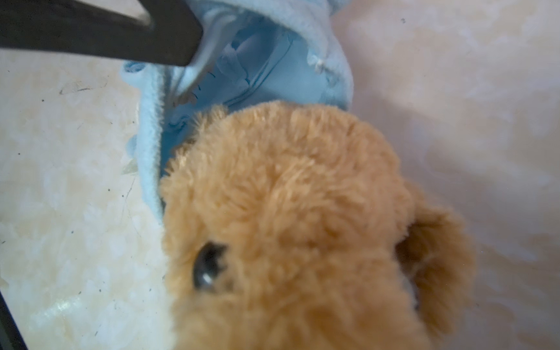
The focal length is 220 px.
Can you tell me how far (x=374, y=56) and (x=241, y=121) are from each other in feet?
0.406

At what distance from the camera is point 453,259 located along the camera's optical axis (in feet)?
0.281

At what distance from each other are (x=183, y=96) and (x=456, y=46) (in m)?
0.165

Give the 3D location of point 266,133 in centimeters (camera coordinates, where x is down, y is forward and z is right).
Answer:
(-1.2, 6.6, -0.4)

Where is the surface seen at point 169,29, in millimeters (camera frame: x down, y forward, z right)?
(-44, 67, -35)

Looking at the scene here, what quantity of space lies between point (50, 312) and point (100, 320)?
0.055 m

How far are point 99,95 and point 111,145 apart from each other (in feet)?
0.197

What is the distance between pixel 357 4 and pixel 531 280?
184mm

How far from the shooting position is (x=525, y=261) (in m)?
0.110

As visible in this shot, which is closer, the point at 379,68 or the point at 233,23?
the point at 233,23

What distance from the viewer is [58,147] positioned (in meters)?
0.221

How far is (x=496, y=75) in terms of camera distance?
4.89 inches

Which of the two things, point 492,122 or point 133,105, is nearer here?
point 492,122

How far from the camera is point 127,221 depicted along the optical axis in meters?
0.182

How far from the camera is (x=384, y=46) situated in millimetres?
144

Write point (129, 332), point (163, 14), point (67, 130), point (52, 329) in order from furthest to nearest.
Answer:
point (67, 130) → point (52, 329) → point (129, 332) → point (163, 14)

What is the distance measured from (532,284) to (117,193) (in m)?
0.275

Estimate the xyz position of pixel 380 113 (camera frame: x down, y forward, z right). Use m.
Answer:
(-0.037, 0.139, 0.065)

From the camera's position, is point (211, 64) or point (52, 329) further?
point (52, 329)

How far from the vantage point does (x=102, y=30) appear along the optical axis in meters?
0.059

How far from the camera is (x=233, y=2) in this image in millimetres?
70

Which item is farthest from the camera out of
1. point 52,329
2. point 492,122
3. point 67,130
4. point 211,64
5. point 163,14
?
point 67,130

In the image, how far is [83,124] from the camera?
0.216 m
